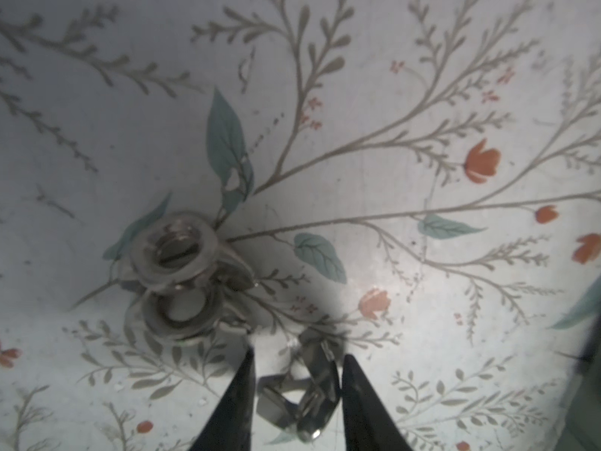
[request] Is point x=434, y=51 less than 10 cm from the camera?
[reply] yep
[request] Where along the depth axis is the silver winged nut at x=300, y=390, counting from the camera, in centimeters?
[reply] 10.0 cm
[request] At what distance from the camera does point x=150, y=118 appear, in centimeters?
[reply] 6.4 cm
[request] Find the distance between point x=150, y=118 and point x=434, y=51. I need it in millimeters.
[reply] 74 mm
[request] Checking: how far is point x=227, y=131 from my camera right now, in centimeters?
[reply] 6.7 cm
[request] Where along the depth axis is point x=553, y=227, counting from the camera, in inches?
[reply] 3.4 in
